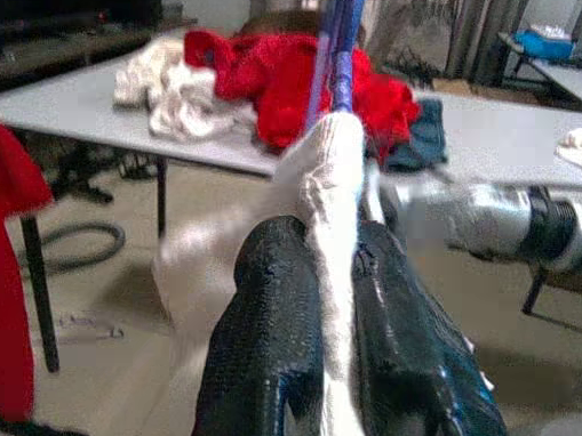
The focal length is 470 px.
Prompt: Please tell me the depth of the white fabric at column 331, row 190 as seen from the camera.
[A] 2 inches [B] 3 inches [C] 1 inch
Response: [B] 3 inches

Prompt: Please tell me the depth of the spot at column 278, row 345 as seen from the camera.
[A] 6 inches [B] 2 inches [C] 1 inch [D] 4 inches
Response: [B] 2 inches

Prompt: Please tell me the depth of the spot at column 556, row 260 as seen from the camera.
[A] 15 inches [B] 31 inches
Response: [A] 15 inches

Prompt: Please tell me the depth of the spot at column 270, row 143 as seen from the camera.
[A] 31 inches [B] 13 inches [C] 20 inches
Response: [A] 31 inches

Prompt: Please tell me the depth of the spot at column 238, row 151 as seen from the camera.
[A] 22 inches [B] 32 inches
Response: [B] 32 inches

Prompt: Please tell me the depth of the spot at column 266, row 142 as seen from the camera.
[A] 57 inches [B] 31 inches [C] 17 inches [D] 105 inches
Response: [B] 31 inches

Prompt: how about the spot at column 256, row 271, is it farther than 1 inch from the camera
[A] Yes [B] No
Response: [A] Yes

